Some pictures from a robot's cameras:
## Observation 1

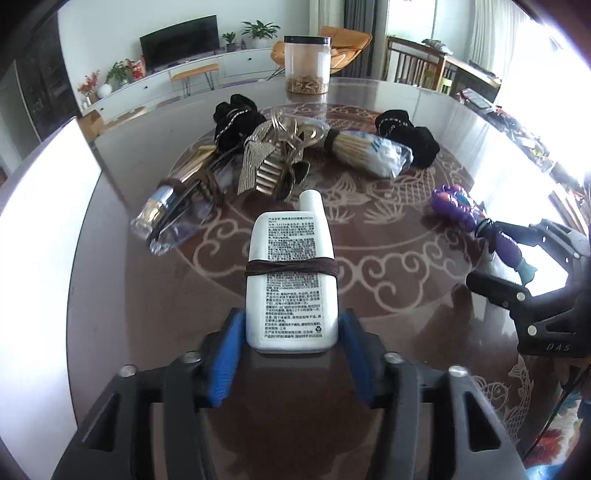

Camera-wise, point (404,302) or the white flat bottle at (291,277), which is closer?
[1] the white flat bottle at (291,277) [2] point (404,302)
1
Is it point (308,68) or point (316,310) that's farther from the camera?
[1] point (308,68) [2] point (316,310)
1
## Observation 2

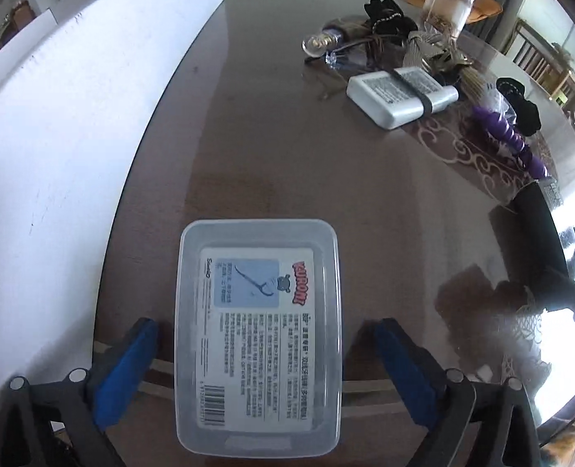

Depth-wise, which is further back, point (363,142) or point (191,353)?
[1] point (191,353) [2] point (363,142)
2
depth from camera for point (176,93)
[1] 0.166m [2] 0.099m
1
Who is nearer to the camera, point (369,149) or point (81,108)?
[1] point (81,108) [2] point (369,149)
1
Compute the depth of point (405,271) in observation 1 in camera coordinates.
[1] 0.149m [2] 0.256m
1
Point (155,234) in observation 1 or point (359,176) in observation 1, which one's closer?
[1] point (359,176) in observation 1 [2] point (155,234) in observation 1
2
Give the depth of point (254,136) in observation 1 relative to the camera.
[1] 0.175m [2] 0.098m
1
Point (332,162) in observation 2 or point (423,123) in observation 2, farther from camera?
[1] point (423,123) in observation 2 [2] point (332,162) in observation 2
1
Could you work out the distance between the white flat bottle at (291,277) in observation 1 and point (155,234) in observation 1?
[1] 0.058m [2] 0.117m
2
